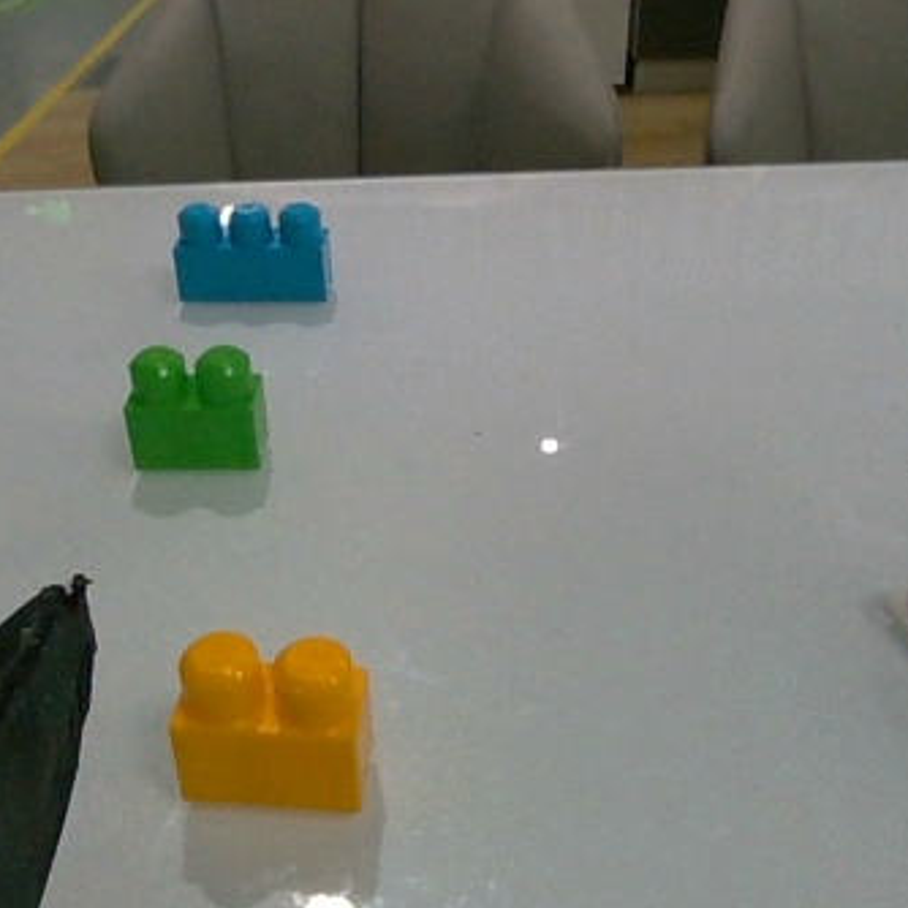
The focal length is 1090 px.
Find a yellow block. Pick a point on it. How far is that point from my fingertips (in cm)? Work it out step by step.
Where the fingertips would meet: pixel (500, 568), depth ≈ 10.2 cm
Yellow block: pixel (273, 719), depth ≈ 35.7 cm
Forward = object depth - fingertip depth = 35.7 - 10.2 = 25.5 cm
Right of the fingertips ≈ -5.2 cm
Down from the fingertips ≈ 10.4 cm
Distance = √(forward² + right² + down²) = √(25.5² + (-5.2)² + 10.4²) = 28.0 cm
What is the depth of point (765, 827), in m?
0.363
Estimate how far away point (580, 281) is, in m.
0.730
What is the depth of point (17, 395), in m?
0.619
